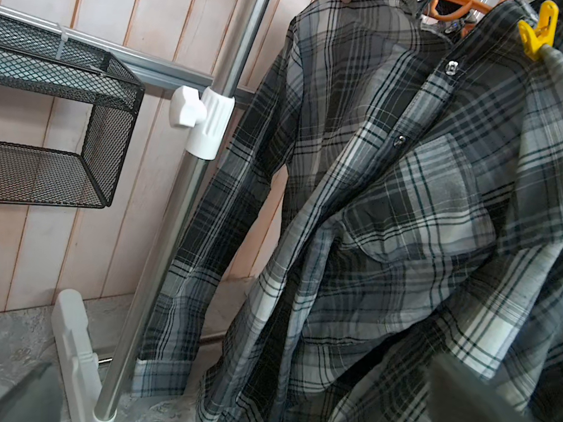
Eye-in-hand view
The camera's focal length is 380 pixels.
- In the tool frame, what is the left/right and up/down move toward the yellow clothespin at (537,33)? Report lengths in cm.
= right by 24.2 / up by 3.6
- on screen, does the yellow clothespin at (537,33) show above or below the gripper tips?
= above
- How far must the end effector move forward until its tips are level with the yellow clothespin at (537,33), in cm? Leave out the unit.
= 25.9
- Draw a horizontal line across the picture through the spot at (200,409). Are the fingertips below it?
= no
